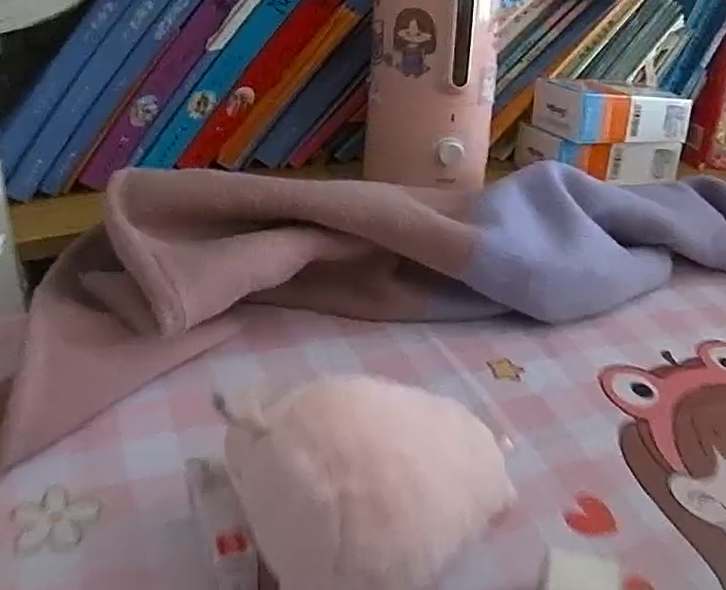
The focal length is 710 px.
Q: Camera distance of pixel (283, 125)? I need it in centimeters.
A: about 50.0 cm
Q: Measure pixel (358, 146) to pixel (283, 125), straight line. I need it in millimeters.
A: about 61 mm
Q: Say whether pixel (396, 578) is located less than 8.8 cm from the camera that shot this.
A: no
